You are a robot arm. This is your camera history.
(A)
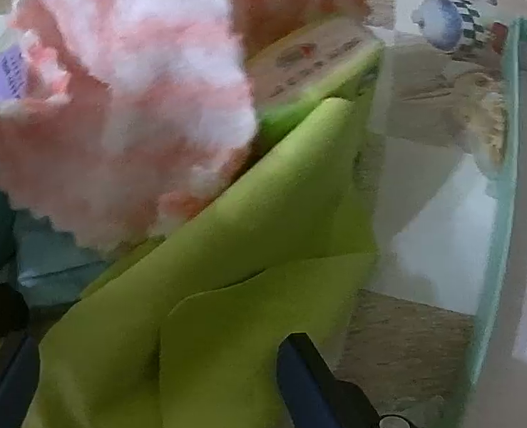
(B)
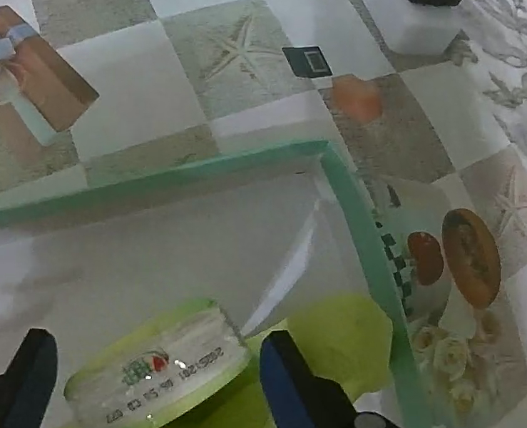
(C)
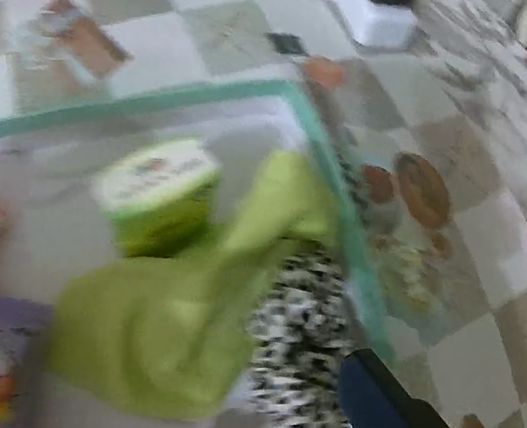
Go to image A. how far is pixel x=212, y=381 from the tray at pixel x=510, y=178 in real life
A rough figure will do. 117 mm
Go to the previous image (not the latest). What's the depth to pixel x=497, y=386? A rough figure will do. 196 mm
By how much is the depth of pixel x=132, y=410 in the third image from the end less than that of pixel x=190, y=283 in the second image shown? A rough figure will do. 60 mm
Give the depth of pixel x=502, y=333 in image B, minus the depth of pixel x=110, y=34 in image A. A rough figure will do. 77 mm
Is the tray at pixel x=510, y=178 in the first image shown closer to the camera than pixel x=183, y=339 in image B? no
